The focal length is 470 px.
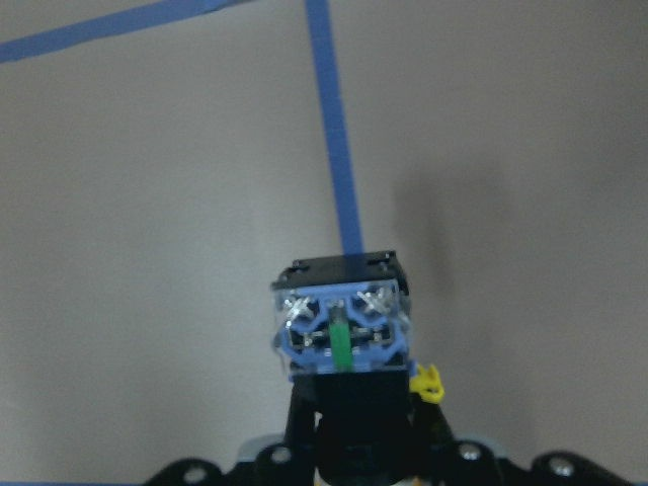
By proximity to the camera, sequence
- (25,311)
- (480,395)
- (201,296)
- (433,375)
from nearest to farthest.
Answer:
(433,375)
(480,395)
(201,296)
(25,311)

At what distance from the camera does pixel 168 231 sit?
235mm

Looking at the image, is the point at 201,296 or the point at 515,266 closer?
the point at 515,266

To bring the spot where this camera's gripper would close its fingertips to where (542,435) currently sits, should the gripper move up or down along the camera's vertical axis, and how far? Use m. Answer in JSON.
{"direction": "down", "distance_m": 0.030}

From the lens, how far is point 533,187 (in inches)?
7.84

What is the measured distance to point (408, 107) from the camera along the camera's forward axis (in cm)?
20.4

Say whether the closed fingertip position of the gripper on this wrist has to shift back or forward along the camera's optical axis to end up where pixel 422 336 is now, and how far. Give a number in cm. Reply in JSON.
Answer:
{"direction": "forward", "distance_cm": 5.8}

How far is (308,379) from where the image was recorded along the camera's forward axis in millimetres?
118

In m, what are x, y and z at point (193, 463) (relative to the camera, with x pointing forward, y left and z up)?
(0.106, 0.030, -0.050)

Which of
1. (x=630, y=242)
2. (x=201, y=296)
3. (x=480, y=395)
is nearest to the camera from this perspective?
(x=630, y=242)

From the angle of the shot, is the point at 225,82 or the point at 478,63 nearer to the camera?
the point at 478,63

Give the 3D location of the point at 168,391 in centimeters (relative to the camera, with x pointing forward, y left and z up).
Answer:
(25.0, 8.3, -7.8)

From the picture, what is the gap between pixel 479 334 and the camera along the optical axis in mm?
213

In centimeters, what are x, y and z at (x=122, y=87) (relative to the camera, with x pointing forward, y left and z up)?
(22.8, 9.9, 7.6)

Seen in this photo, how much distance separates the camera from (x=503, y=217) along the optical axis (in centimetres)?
20.3

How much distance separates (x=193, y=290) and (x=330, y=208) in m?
0.082

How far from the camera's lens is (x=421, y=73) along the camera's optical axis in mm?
201

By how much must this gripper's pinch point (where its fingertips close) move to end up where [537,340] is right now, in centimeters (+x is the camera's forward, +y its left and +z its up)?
(4.8, -8.2, 1.5)

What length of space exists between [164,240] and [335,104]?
0.108 meters

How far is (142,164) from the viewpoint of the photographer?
0.764ft

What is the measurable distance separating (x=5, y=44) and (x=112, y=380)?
0.184 m

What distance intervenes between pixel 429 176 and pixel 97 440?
0.757 ft

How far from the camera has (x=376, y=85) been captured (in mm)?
205

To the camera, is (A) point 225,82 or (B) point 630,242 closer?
(B) point 630,242

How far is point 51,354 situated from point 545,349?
0.256 meters

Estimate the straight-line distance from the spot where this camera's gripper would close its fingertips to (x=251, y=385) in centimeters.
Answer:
9.5

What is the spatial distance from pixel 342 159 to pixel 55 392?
20.8 centimetres
